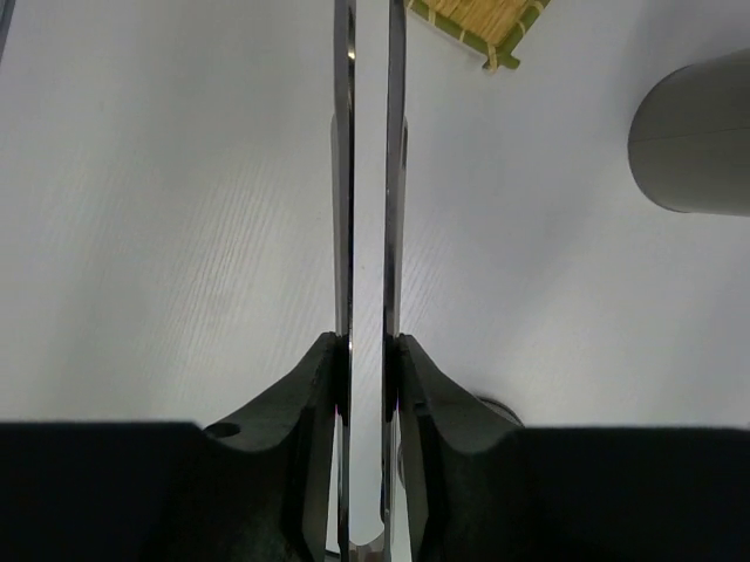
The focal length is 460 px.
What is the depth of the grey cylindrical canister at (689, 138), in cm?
30.3
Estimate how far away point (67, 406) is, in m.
0.337
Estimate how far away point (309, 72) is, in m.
0.300
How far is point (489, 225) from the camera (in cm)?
33.3
